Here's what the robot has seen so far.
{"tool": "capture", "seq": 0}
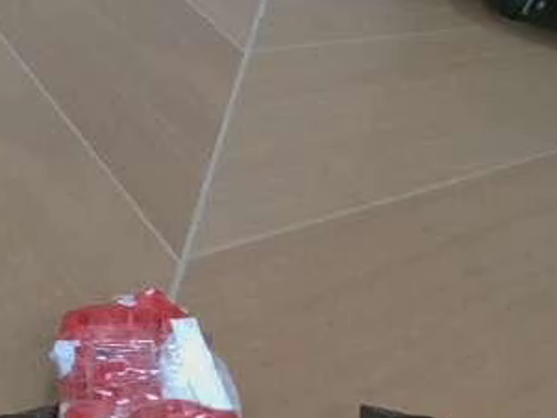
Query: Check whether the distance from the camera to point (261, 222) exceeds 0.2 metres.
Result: yes
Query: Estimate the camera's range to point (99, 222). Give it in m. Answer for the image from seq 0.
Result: About 0.286 metres from the camera.
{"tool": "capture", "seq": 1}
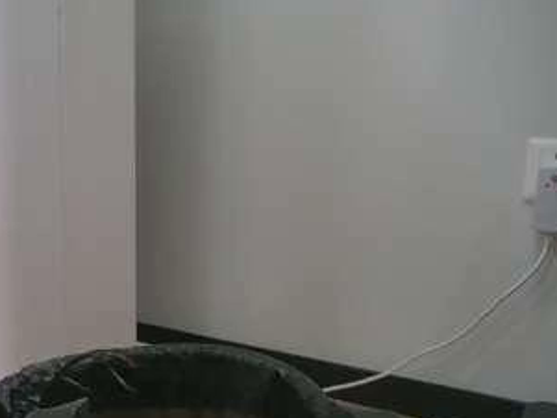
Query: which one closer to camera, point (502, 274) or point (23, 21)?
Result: Point (23, 21) is closer.
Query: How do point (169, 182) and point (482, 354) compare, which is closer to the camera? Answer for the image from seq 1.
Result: Point (482, 354) is closer to the camera.
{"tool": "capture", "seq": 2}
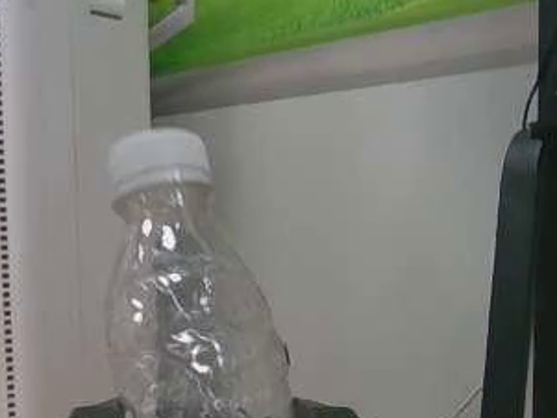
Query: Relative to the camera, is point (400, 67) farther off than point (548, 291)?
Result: yes
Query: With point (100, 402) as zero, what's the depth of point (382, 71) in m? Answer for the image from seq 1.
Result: The gap is 0.744 metres.
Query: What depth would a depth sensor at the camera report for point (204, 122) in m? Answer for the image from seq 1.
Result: Somewhere near 1.235 metres.
